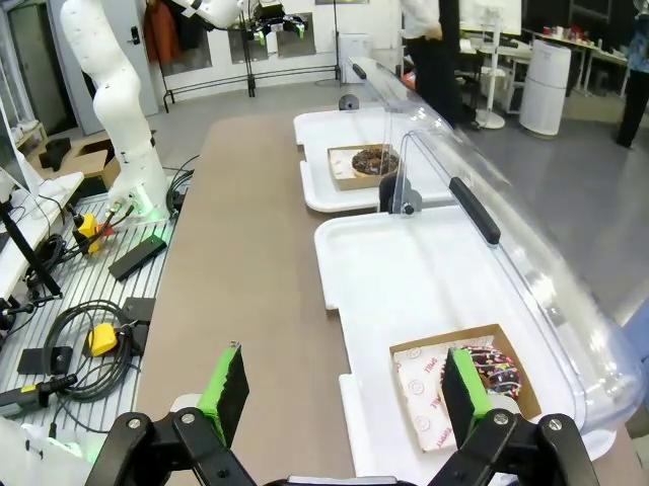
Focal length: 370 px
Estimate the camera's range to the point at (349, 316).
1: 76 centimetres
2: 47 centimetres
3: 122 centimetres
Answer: 2
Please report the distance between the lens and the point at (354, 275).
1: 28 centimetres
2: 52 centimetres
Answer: 2
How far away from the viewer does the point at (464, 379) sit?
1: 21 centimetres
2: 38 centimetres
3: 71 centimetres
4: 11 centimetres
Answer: 4
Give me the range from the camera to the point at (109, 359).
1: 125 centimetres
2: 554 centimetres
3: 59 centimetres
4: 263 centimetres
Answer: 3
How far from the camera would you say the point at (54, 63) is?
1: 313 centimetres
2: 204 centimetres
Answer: 1
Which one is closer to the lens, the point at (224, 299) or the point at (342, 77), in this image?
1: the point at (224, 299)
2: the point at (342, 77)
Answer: 1
